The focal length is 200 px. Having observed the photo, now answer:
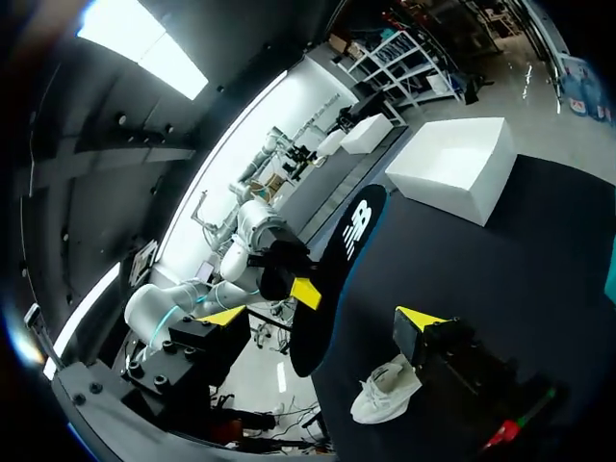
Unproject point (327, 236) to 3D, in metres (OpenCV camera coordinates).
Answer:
(0.030, -0.004, 1.145)

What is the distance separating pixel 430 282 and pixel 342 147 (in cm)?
192.2

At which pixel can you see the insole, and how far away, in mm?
(333,278), 211 mm

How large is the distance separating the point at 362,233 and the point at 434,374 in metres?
0.146

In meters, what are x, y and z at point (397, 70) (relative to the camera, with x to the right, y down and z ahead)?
(1.529, -3.366, 2.841)

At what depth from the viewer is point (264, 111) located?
3.801m

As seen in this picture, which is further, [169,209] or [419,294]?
[169,209]

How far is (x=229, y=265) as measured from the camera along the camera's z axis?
413 mm

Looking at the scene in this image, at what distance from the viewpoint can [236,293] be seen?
1.650ft

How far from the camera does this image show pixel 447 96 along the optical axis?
2.423 metres

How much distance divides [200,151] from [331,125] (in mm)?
3075

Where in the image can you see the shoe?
(386, 390)

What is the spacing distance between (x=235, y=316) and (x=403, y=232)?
2.093ft

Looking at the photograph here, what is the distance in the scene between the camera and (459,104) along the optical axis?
6.668 ft

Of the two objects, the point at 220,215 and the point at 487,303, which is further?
the point at 220,215

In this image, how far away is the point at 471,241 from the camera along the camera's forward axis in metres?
0.415

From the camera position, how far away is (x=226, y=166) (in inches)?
157.61

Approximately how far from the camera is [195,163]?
3.773 m

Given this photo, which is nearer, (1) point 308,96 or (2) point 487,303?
(2) point 487,303
